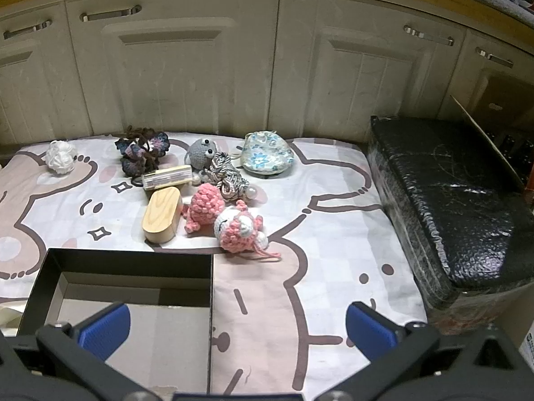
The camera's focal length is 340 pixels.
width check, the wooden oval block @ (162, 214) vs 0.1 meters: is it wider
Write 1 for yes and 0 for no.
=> 0
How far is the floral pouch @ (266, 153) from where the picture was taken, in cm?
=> 53.7
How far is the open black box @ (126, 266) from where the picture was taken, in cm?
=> 35.8
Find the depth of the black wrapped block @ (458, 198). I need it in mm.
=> 410
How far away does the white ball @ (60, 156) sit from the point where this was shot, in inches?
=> 20.1
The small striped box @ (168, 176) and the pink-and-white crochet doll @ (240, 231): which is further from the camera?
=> small striped box
